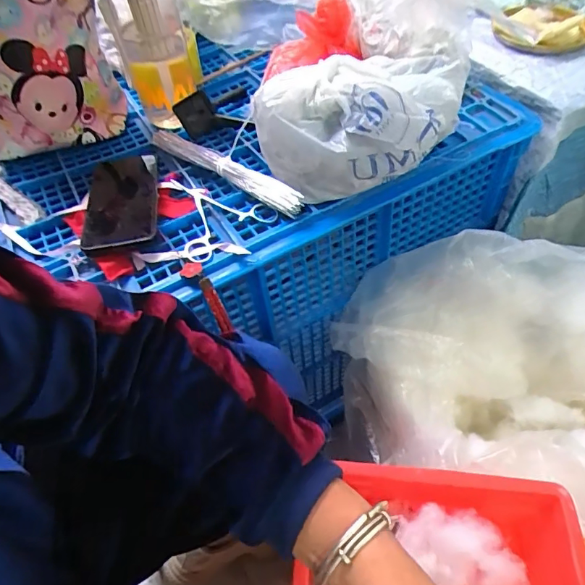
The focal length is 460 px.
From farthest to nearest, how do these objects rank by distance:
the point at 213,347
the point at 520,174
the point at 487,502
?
the point at 520,174 > the point at 487,502 > the point at 213,347

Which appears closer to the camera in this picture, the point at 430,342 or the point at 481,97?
the point at 430,342

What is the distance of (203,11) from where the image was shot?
689mm

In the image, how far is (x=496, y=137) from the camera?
57.3 centimetres

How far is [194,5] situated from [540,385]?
2.386 feet

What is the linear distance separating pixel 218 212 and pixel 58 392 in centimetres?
28.3

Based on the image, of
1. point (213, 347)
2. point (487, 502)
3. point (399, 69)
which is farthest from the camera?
point (399, 69)

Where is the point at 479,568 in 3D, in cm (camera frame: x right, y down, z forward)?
(15.7, 23.2, 39.0)

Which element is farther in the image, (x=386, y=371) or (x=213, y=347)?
(x=386, y=371)

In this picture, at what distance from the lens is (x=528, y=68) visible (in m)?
0.658

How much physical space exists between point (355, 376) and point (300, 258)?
0.173 m

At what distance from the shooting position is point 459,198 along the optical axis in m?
0.623

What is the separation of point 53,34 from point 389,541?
594 mm

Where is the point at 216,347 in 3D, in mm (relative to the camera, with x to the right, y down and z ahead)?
(-59, 42, 356)

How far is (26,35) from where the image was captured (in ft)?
1.622

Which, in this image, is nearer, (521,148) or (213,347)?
(213,347)

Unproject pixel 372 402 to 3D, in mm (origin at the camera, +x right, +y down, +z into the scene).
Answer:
(100, 137, 580)

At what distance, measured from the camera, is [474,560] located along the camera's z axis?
0.391 meters

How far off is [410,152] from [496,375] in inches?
11.56

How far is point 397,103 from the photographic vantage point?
1.500 feet

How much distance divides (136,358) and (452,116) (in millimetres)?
414

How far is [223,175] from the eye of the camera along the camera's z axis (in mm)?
552

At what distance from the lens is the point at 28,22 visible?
19.40 inches
